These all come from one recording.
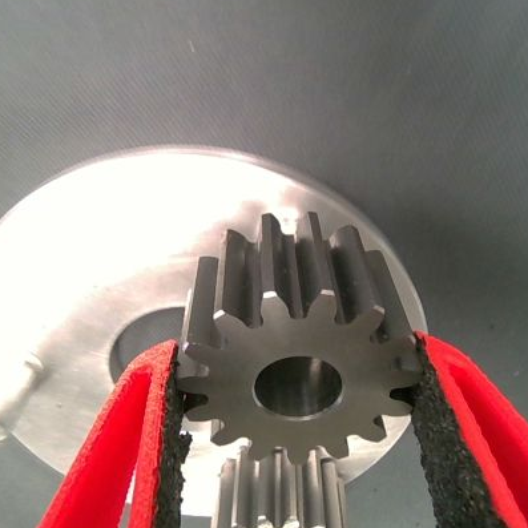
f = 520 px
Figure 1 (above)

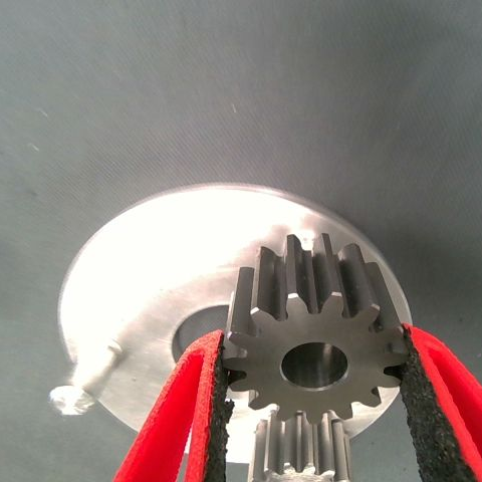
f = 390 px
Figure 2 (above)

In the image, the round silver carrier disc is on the left.
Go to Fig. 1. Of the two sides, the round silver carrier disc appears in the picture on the left.
